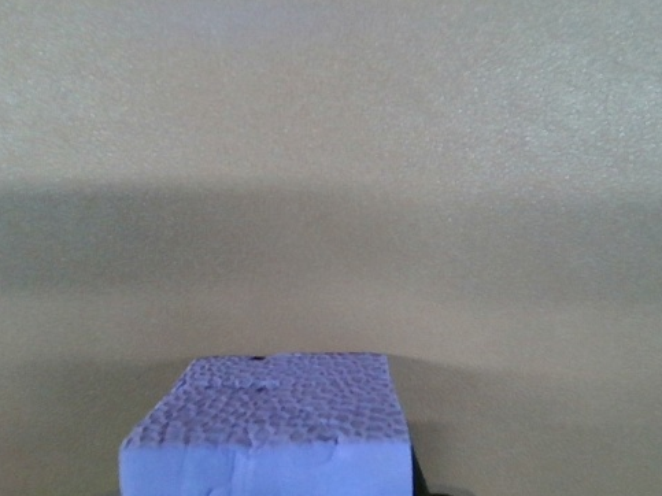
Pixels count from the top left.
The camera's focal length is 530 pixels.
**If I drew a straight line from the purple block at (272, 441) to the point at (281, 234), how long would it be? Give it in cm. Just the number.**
6.7

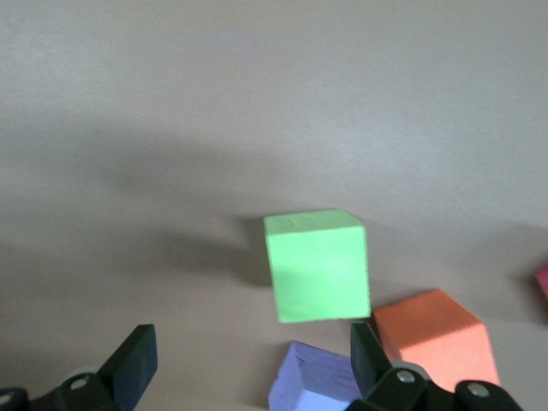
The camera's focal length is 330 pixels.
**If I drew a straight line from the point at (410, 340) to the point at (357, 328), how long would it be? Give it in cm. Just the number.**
11.1

